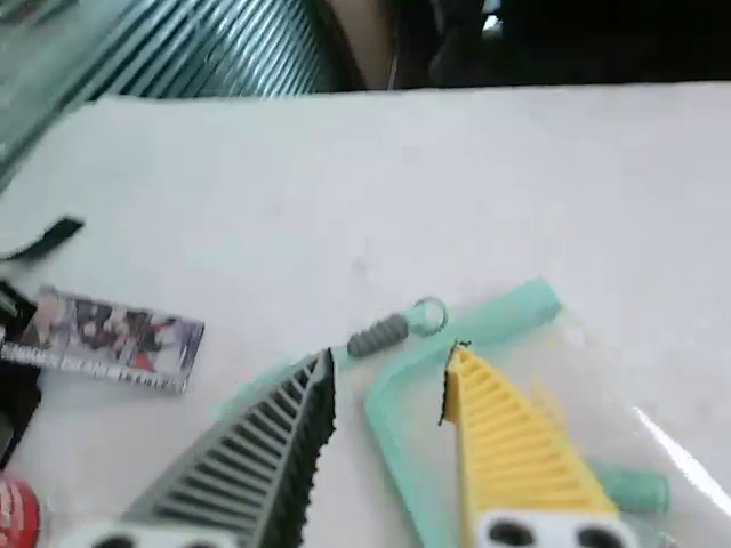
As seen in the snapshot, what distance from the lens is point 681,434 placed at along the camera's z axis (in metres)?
0.249

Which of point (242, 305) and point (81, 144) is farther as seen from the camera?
point (81, 144)

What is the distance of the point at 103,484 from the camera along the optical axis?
28.1 centimetres

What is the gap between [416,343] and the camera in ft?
0.994

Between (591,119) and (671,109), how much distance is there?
0.188 ft

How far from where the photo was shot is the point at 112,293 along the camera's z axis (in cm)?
36.6

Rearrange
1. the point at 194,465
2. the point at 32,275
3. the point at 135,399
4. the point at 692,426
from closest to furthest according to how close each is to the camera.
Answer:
the point at 194,465 < the point at 692,426 < the point at 135,399 < the point at 32,275

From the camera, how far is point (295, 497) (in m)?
0.093

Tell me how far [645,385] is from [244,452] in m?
0.240

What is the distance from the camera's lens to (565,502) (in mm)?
81

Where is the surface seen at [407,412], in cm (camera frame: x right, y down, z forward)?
(2.2, 7.4, 27.8)

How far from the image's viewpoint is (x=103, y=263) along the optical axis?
1.272 ft

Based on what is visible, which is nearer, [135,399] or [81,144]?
[135,399]

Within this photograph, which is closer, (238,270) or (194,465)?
(194,465)

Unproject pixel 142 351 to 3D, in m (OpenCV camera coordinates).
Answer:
(-0.136, 0.046, 0.315)

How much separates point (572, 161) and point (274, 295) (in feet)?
0.758

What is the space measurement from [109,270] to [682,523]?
0.381m

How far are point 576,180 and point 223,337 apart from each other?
0.856 ft

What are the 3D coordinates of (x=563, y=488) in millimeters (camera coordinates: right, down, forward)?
(32, 34, 84)

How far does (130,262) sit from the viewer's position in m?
0.384

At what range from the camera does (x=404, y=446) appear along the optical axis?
267 mm

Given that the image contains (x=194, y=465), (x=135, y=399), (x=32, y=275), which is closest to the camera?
(x=194, y=465)

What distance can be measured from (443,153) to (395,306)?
14.6 centimetres
